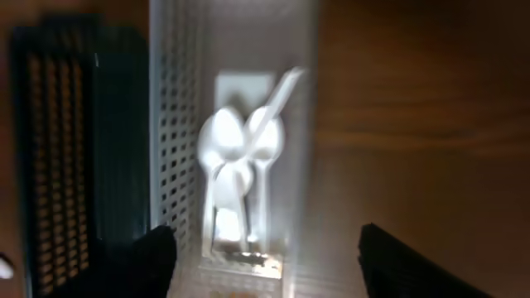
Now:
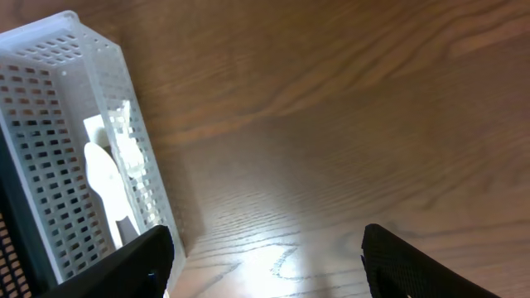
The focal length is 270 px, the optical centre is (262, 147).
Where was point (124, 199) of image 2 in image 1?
[238, 188]
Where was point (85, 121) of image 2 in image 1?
[221, 77]
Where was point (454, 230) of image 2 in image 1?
out of view
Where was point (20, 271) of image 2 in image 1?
[88, 226]
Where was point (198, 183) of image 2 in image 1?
[332, 197]
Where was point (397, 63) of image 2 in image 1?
out of view
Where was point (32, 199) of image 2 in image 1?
[158, 163]
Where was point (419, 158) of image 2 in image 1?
out of view
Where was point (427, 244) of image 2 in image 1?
out of view
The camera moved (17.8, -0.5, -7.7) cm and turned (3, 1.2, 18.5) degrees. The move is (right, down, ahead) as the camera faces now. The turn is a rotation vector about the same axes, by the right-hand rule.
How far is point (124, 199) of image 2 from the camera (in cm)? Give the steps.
Same point in image 1: (238, 188)
Lens distortion: small
Without the rotation = (238, 188) rotated by (-3, -1.2, -18.5) degrees = (249, 209)
Disparity in x = 249 − 124 = 125 px
Pixels from centre = 249 − 262 = -13 px
Depth = (focal length × move right − pixels from centre × move ahead) / disparity = (270 × 17.8 − (-13) × (-7.7)) / 125 = (4806 − 100.1) / 125 = 4705.9 / 125 = 37.6 cm
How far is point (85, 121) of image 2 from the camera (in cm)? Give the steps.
Same point in image 1: (221, 77)
Lens distortion: small
Without the rotation = (221, 77) rotated by (-3, -1.2, -18.5) degrees = (198, 109)
Disparity in x = 198 − 85 = 113 px
Pixels from centre = 198 − 262 = -64 px
Depth = (focal length × move right − pixels from centre × move ahead) / disparity = (270 × 17.8 − (-64) × (-7.7)) / 113 = (4806 − 492.8) / 113 = 4313.2 / 113 = 38.2 cm
